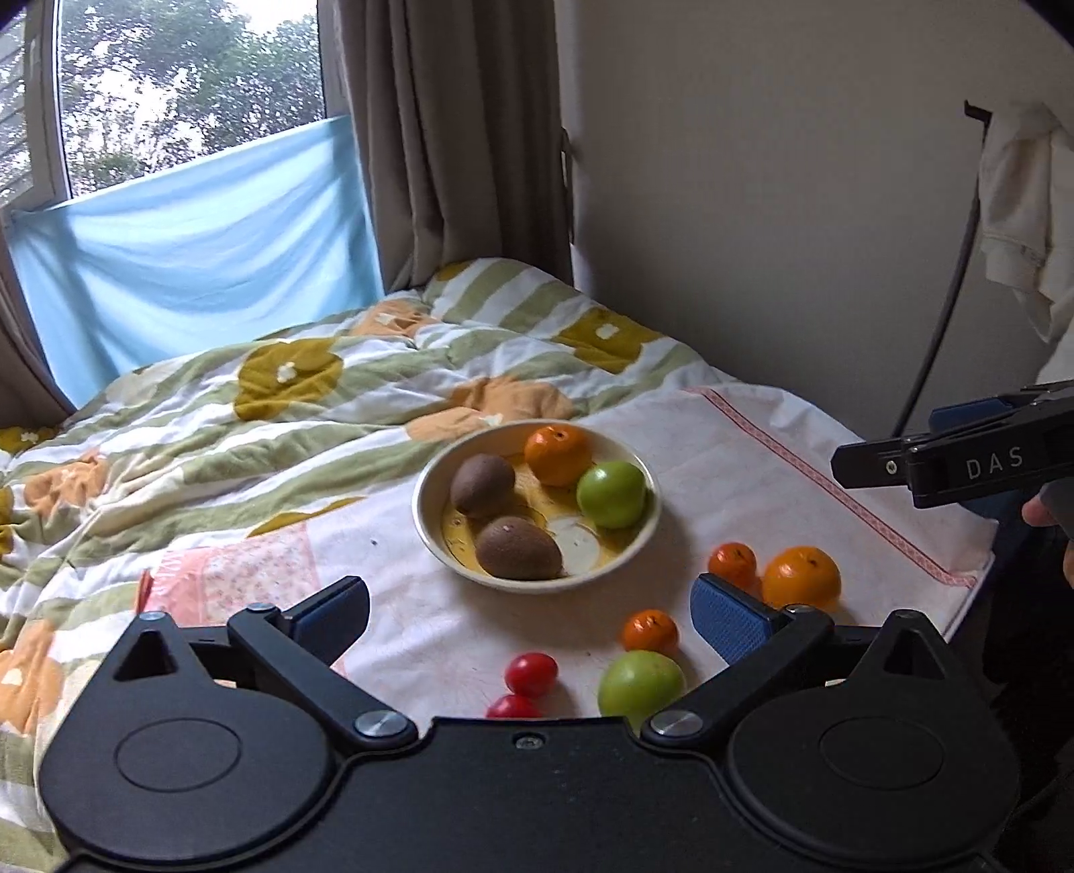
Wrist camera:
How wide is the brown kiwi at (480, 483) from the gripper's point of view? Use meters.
Approx. 0.047 m

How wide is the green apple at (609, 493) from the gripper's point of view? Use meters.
Approx. 0.057 m

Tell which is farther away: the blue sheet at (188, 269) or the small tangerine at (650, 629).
The blue sheet

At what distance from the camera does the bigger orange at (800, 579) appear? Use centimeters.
Approx. 29.8 cm

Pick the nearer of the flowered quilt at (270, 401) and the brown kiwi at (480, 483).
The brown kiwi

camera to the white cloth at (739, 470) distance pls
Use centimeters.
Approx. 45.4 cm

